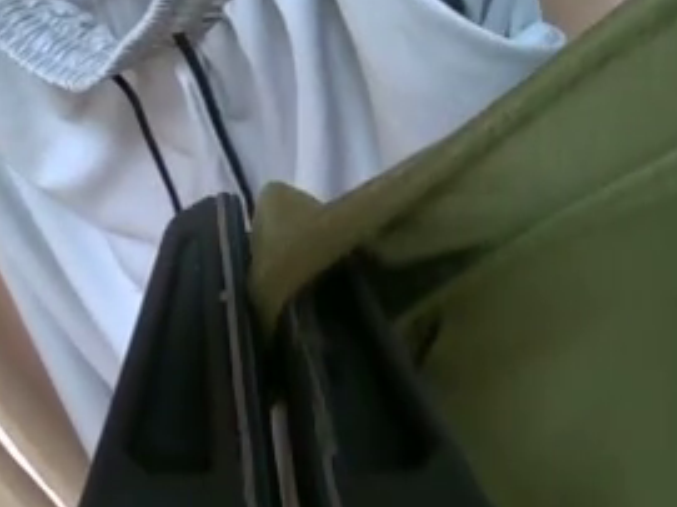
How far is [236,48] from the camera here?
13.35 inches

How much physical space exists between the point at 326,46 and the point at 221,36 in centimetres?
5.3

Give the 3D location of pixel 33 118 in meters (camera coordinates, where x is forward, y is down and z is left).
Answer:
(0.460, -0.080, 0.181)

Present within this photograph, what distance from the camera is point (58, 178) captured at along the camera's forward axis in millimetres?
496

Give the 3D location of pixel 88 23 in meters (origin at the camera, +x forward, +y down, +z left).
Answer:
(0.381, -0.112, 0.122)

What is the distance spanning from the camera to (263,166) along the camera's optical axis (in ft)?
1.25

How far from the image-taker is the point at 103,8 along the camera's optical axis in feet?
1.25

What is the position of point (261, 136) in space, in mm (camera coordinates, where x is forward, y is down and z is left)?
(368, -53, 37)

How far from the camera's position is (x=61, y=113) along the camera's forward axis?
17.70 inches

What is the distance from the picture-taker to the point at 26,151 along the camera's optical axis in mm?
486

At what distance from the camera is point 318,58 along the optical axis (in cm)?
31.4

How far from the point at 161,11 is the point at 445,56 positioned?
11.3cm

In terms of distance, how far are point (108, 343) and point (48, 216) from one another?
13.1 cm

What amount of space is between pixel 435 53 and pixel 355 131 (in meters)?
0.06

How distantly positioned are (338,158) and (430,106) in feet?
0.19

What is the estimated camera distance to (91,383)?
2.522 ft

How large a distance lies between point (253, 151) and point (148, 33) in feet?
0.25

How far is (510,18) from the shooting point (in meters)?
0.29
